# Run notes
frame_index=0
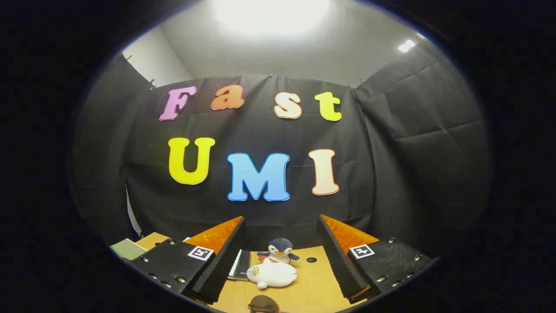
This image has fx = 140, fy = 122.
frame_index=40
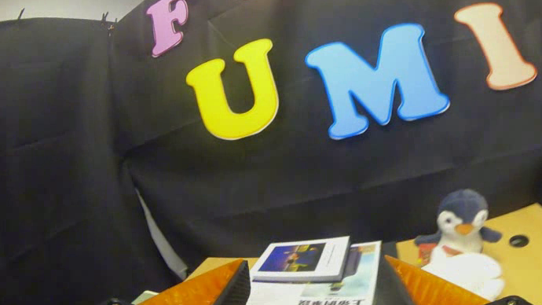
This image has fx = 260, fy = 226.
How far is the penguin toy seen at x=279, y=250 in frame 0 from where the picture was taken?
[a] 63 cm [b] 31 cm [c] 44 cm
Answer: [c]
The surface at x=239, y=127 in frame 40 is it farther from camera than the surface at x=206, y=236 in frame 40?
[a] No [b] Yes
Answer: [a]
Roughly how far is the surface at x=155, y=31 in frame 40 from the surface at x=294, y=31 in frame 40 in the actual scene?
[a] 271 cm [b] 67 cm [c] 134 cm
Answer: [b]
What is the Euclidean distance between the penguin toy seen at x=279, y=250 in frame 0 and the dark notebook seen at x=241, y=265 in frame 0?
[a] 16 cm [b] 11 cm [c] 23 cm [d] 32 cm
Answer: [c]
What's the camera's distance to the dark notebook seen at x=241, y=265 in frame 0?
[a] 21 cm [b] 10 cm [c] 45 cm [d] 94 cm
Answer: [c]
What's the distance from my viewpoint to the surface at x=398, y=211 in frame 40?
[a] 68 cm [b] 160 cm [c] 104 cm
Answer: [a]
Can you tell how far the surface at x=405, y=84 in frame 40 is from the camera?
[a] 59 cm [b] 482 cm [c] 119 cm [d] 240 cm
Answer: [a]
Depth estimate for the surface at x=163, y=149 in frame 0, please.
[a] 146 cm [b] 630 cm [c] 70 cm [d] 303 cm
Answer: [c]
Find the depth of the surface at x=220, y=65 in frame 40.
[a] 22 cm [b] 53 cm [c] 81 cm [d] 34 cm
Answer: [c]
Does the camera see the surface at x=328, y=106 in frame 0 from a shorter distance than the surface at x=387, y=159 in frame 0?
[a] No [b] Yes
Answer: [a]
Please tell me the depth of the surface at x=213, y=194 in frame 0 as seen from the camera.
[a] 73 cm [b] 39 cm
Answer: [a]
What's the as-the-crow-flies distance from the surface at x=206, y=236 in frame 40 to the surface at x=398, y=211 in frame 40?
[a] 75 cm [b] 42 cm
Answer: [a]
